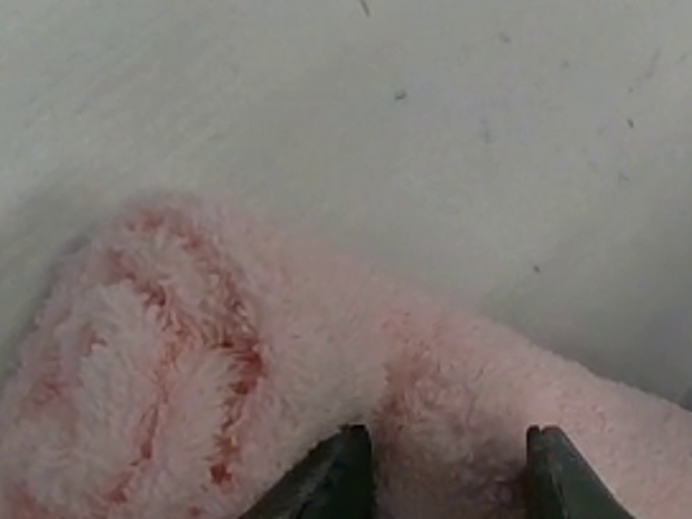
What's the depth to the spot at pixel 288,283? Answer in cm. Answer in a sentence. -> The camera sees the spot at pixel 288,283 at a depth of 14.9 cm.
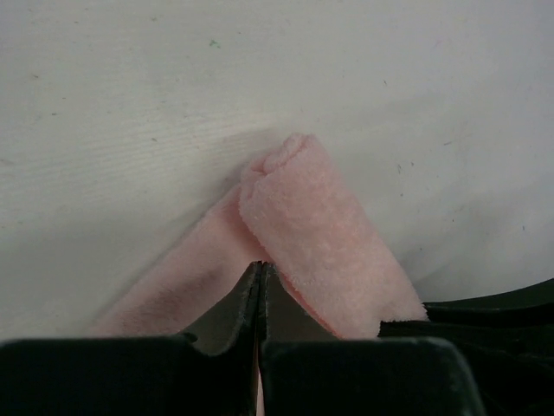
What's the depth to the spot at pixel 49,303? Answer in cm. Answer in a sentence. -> The camera sees the spot at pixel 49,303 at a depth of 15.3 cm.
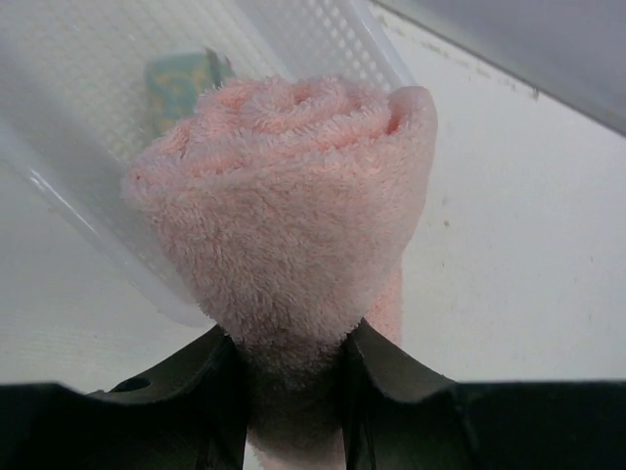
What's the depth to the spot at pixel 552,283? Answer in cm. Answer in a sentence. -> The camera sees the spot at pixel 552,283 at a depth of 50.1 cm.
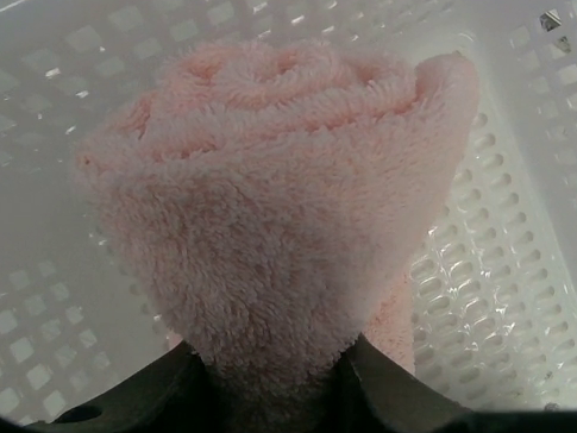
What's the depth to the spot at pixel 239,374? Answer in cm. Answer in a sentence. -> The camera sees the spot at pixel 239,374 at a depth of 9.8 cm.
